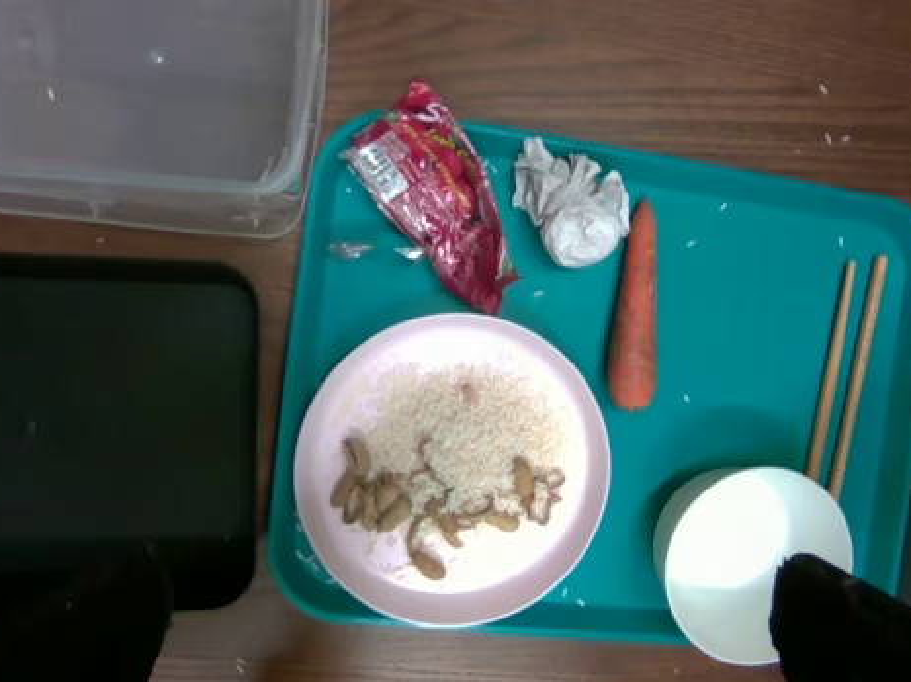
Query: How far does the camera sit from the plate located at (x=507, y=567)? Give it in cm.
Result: 39 cm
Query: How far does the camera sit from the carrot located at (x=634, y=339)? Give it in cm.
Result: 38 cm
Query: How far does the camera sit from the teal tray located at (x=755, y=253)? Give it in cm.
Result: 42 cm
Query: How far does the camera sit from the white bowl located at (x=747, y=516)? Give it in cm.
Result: 40 cm
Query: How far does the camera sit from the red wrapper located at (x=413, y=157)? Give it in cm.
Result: 37 cm
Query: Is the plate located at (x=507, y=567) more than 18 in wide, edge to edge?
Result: no
